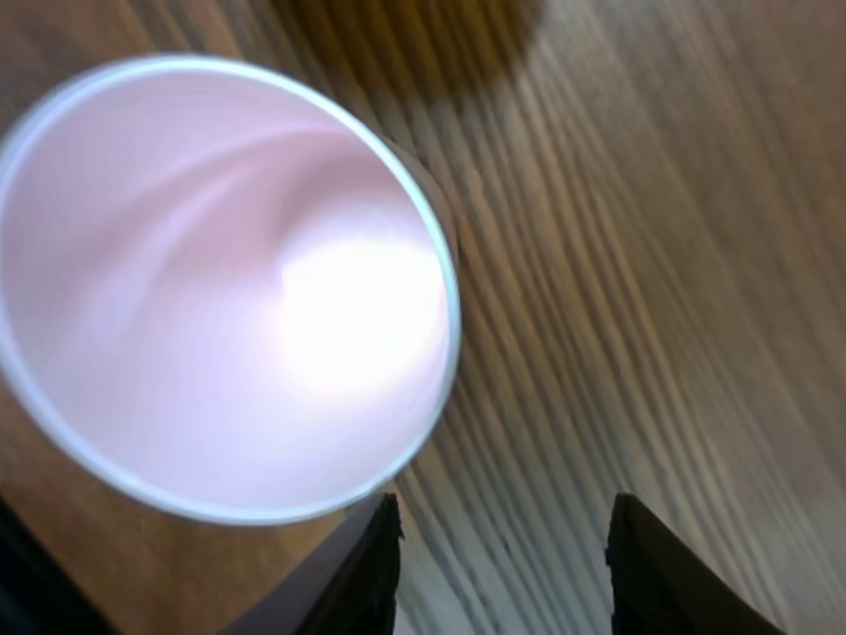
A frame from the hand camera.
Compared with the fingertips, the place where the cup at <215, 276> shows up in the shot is higher.
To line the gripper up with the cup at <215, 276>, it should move 75 millimetres to the left and 18 millimetres up.
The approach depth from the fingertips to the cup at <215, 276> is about 66 millimetres.
